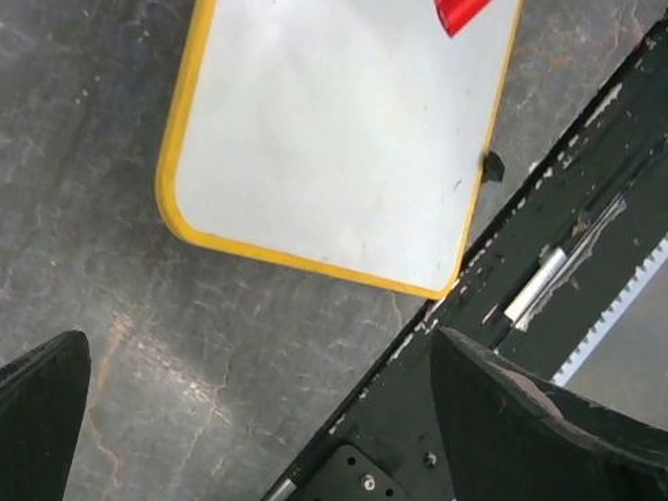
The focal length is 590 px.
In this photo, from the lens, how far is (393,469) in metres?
0.46

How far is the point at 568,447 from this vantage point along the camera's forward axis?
0.08 meters

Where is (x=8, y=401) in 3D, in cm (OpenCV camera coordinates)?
(-5.6, 2.6, 9.4)

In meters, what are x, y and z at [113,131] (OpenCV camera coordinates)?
(-0.157, -0.085, 0.402)

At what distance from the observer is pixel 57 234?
39.4 cm

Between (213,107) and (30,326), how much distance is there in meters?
0.26

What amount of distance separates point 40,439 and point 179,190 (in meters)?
0.13

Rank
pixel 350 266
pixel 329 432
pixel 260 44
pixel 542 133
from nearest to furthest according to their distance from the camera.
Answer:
1. pixel 260 44
2. pixel 350 266
3. pixel 329 432
4. pixel 542 133

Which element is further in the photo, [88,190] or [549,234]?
[549,234]

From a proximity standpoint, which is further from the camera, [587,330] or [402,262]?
[587,330]

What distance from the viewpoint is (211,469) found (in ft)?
1.39

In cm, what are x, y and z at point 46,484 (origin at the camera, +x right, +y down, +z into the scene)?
(-5.7, 4.6, 10.9)

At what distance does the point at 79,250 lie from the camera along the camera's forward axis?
0.40 m

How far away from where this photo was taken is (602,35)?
49.7cm

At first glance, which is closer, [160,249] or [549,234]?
[160,249]

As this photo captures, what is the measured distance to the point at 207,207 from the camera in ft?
0.77

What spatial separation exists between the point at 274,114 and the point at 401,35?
0.11m

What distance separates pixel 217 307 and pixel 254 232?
0.582 feet

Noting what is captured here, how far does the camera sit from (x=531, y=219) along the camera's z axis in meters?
0.48

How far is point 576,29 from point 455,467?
0.45 meters

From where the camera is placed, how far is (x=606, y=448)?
0.253 feet

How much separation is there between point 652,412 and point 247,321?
1.137 ft

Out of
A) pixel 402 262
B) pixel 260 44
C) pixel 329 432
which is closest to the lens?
pixel 260 44
